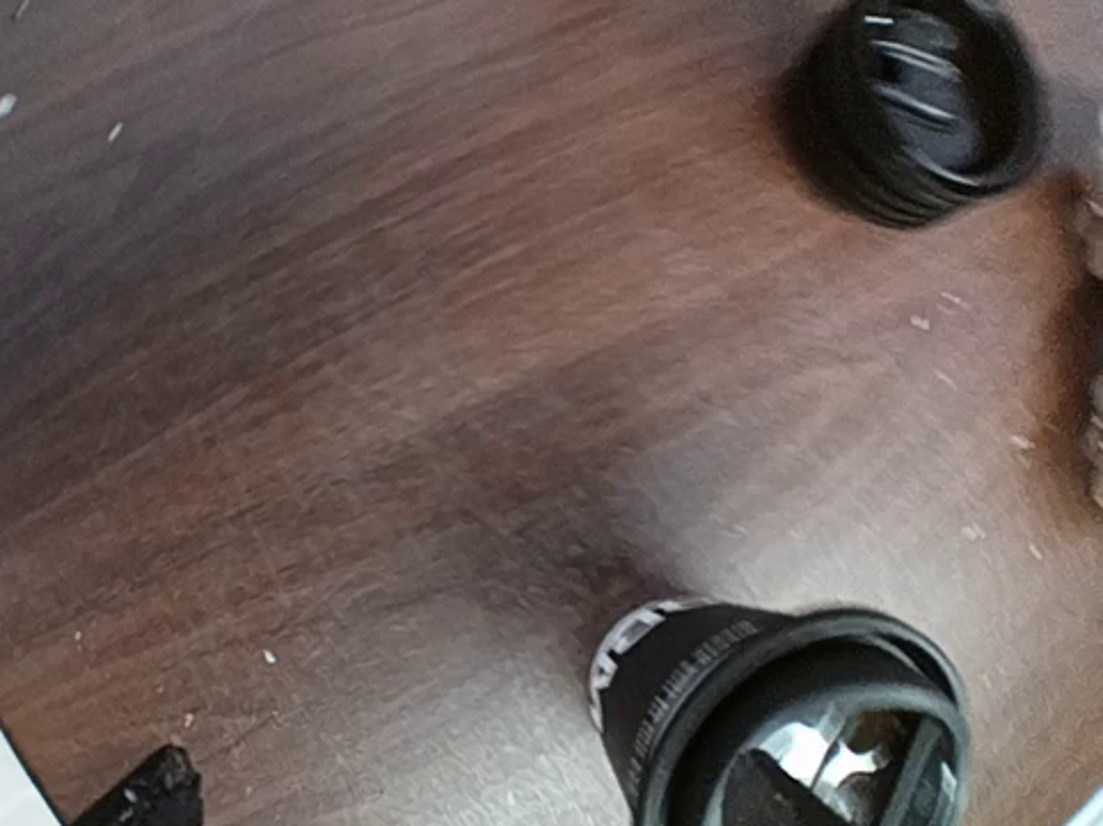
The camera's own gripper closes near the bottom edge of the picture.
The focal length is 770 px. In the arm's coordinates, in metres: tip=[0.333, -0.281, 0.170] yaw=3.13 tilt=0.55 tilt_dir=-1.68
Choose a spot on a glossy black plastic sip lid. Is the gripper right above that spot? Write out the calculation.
Glossy black plastic sip lid: at (916, 110)
Where the gripper would land: (434, 611)
Gap right in the picture ≈ 0.168 m
Gap up in the picture ≈ 0.169 m
Picture right, in the arm's axes = (cos(yaw), sin(yaw)) = (cos(3.13), sin(3.13)) = (-1.000, 0.012)
Picture up, in the arm's axes = (-sin(yaw), cos(yaw)) = (-0.012, -1.000)
Move = gap right × picture right + gap up × picture up = 0.168 × (-1.000, 0.012) + 0.169 × (-0.012, -1.000) = (-0.170, -0.167) m
Goal = tip + move = (0.333, -0.281) + (-0.170, -0.167) = (0.163, -0.448) m
Distance to move = √((-0.170)² + (-0.167)²) = 0.238 m
Lined up (within 0.02 m)? 0.238 ≥ 0.02, so no
